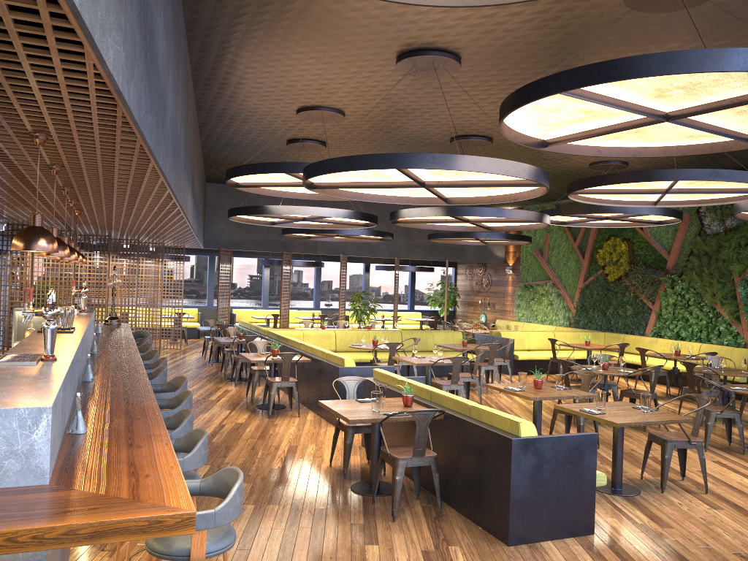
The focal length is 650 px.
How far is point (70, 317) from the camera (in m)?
5.766
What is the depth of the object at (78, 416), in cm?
331.0
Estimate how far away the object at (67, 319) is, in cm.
558.8
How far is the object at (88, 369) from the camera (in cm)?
491.5
